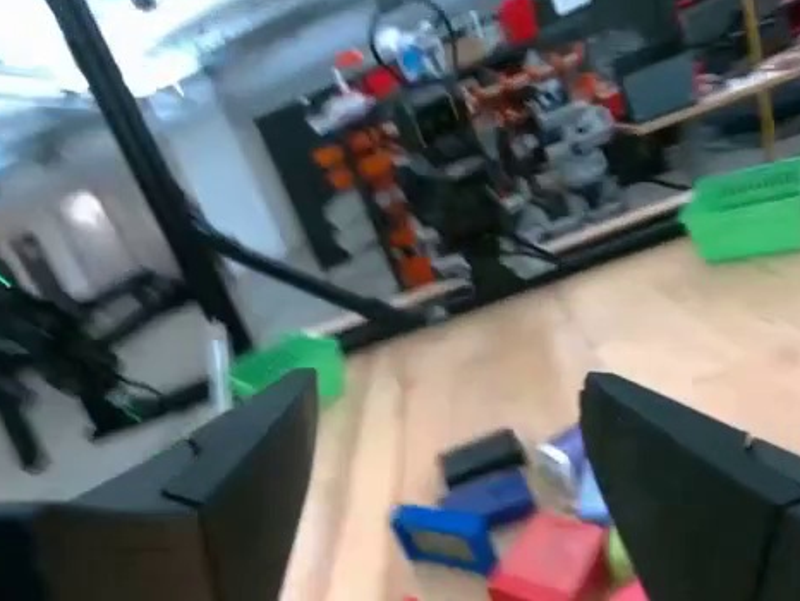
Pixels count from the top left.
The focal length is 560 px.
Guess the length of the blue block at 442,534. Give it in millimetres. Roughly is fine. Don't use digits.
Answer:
sixty-three millimetres
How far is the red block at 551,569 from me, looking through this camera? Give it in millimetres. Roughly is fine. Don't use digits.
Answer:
two hundred seventy-four millimetres
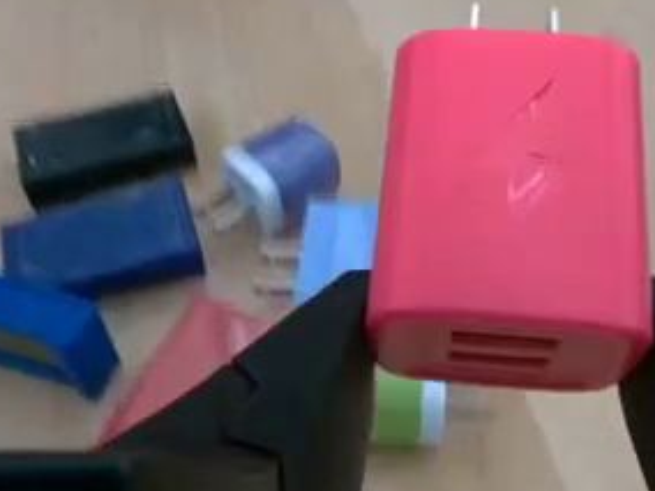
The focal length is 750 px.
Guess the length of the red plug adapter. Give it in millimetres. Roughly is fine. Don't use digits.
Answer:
forty-three millimetres
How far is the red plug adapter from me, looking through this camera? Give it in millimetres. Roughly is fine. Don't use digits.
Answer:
seventy-eight millimetres
